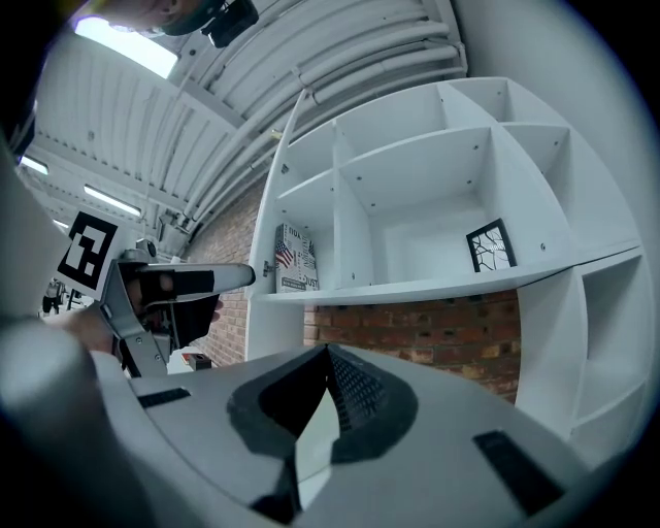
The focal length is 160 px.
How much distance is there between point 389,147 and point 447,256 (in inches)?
12.86

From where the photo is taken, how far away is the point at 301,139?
1.752 ft

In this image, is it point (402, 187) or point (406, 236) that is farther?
point (406, 236)

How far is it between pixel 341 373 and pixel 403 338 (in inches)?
17.66

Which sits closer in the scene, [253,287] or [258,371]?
[258,371]

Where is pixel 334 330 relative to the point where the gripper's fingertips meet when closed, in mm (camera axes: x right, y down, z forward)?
(22, 199, 460)

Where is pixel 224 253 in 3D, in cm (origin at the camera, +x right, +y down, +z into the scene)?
(-104.1, -11.0, 135.1)

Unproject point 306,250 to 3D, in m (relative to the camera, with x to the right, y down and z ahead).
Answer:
(-0.091, -0.055, 0.588)

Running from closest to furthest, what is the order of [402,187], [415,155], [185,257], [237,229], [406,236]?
[415,155] → [402,187] → [406,236] → [237,229] → [185,257]

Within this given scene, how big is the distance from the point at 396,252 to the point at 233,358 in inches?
46.06

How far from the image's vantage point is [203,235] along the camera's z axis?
208.6 cm

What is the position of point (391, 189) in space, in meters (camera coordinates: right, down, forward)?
(0.179, -0.222, 0.416)

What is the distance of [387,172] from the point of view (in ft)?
1.187

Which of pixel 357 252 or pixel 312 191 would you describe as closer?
pixel 357 252

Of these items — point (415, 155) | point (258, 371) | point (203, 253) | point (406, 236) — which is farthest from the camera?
point (203, 253)

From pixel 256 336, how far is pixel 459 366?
59.5 centimetres

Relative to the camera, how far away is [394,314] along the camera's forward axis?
18.68 inches

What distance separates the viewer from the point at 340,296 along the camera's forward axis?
0.845 feet

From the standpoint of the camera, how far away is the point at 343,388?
3.22 inches

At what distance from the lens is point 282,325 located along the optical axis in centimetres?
47.8

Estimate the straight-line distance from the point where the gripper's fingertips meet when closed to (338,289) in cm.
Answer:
15.8

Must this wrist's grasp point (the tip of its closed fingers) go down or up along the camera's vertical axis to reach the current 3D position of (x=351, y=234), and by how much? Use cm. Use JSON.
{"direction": "up", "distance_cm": 12.2}

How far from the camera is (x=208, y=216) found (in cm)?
200.4

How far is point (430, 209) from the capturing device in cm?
43.9

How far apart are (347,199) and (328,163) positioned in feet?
1.362

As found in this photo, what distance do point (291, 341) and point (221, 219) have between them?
1.982 m

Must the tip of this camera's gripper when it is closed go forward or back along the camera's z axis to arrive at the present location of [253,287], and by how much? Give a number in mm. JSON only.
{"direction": "forward", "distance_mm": 308}
